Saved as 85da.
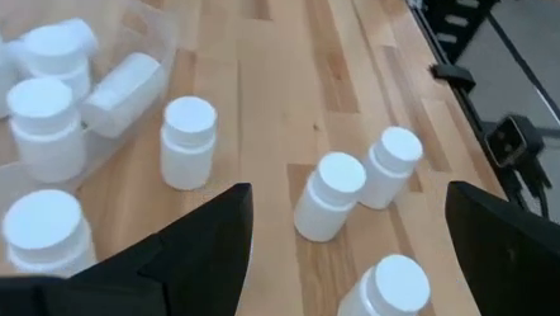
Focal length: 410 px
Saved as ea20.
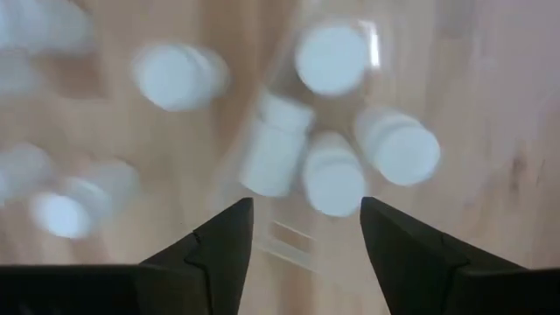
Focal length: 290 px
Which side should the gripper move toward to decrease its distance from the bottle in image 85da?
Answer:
Right
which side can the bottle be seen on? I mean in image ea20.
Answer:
Right
